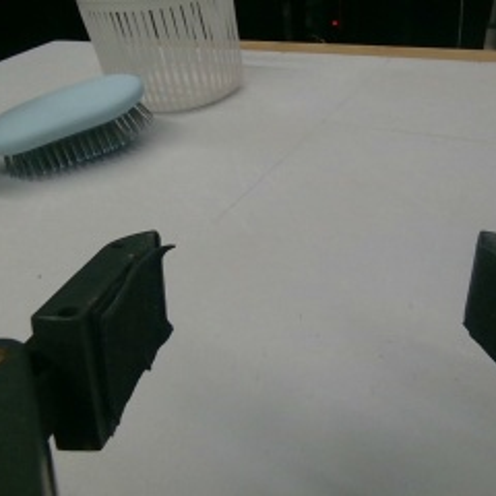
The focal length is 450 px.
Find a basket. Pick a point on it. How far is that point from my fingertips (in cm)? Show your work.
Where the fingertips would meet: at (315, 282), depth ~ 11.2 cm
Basket: at (164, 40), depth ~ 33.7 cm
Forward = object depth - fingertip depth = 33.7 - 11.2 = 22.5 cm
Right of the fingertips ~ -9.6 cm
Down from the fingertips ~ -16.6 cm
Straight-line distance = sqrt(forward**2 + right**2 + down**2) = sqrt(22.5**2 + (-9.6)**2 + (-16.6)**2) = 29.6 cm
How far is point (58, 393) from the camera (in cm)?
6.8
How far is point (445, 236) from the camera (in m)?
0.213
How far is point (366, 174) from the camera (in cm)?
26.5
